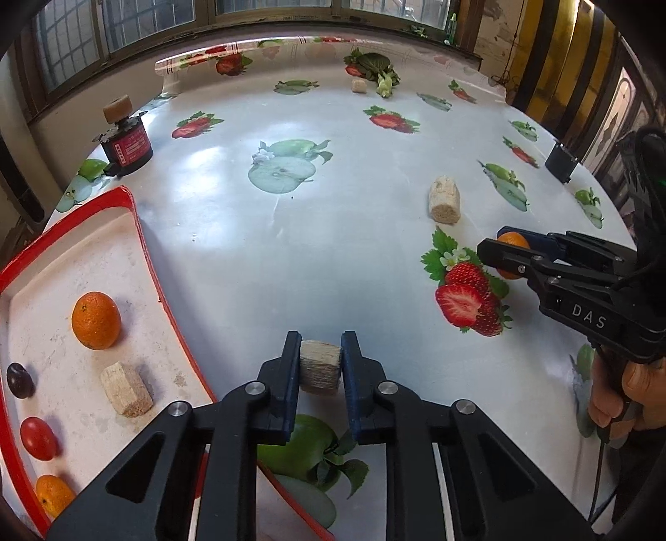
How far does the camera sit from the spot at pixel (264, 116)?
about 0.288m
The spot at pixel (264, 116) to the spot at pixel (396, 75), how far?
about 0.328m
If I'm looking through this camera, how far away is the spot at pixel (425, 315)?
about 0.153m
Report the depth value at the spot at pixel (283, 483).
about 0.098m
